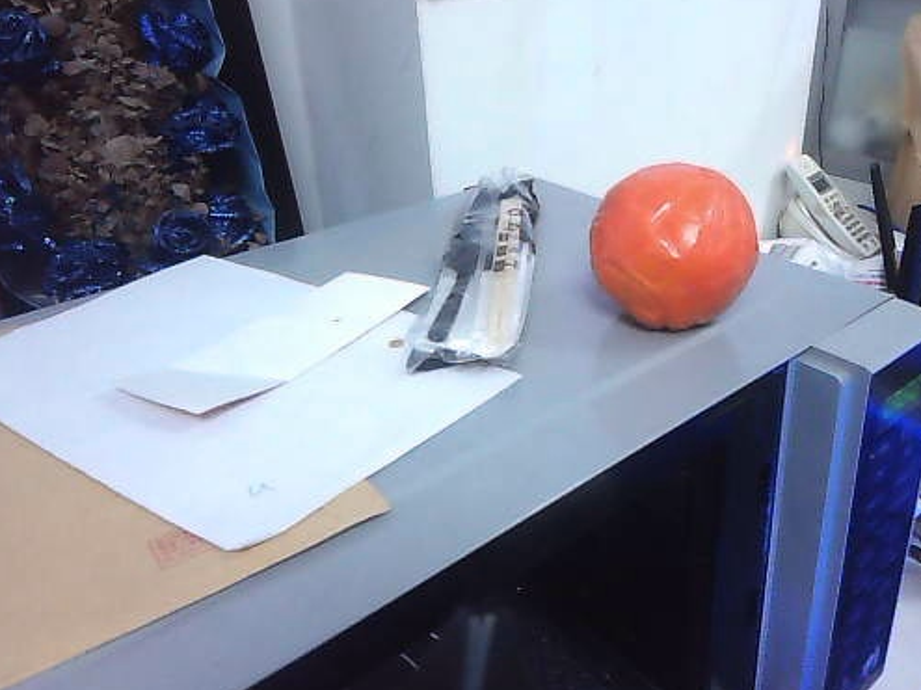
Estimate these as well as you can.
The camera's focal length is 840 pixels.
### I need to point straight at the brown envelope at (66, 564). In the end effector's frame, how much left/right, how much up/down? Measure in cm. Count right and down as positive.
(-14.1, 11.8)

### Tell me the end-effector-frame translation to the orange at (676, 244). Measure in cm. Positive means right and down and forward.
(5.4, 7.6, 25.2)

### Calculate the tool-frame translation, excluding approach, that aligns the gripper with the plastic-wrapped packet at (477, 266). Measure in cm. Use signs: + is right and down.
(-3.7, 12.0)

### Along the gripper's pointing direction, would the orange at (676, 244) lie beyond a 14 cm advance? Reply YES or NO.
YES.

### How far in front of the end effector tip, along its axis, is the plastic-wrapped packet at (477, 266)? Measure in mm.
315

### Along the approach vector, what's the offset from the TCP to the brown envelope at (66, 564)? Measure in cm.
11.7

